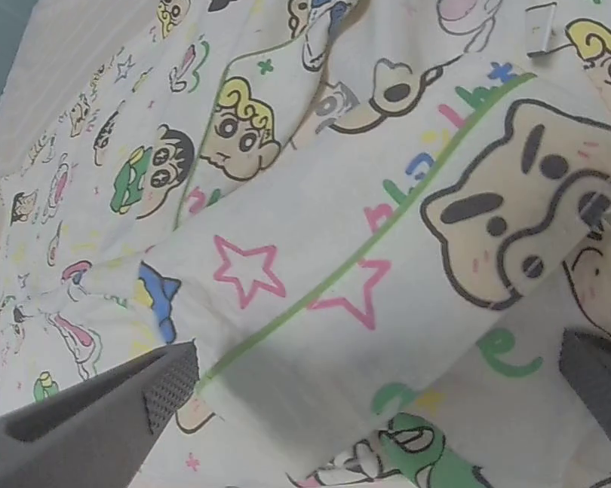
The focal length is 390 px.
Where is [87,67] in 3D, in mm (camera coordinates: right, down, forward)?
(-256, -186, 391)

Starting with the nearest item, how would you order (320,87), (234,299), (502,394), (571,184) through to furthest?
(571,184) → (502,394) → (234,299) → (320,87)

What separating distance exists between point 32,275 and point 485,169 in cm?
39.2

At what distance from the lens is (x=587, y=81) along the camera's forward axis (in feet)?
0.29

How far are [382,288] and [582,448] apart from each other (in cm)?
7.0

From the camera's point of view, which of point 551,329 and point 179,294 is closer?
point 551,329

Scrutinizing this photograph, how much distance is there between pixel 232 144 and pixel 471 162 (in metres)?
0.11

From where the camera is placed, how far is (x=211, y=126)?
170mm

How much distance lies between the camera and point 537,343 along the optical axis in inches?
3.52

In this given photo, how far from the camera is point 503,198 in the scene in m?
0.08

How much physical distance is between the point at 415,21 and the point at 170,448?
7.63 inches

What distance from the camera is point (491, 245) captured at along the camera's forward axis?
8.2cm

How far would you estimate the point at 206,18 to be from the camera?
21.8cm

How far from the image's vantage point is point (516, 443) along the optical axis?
90 mm

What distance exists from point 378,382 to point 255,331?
36 millimetres

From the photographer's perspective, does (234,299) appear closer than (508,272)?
No

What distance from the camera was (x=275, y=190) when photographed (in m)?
0.12

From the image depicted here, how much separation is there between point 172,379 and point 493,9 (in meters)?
0.15

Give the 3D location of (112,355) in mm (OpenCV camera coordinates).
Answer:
(-97, 58, 194)

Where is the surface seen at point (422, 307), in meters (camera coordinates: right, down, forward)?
(0.027, 0.015, 0.090)

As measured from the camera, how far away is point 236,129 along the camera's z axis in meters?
0.17

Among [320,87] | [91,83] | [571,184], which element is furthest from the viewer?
[91,83]
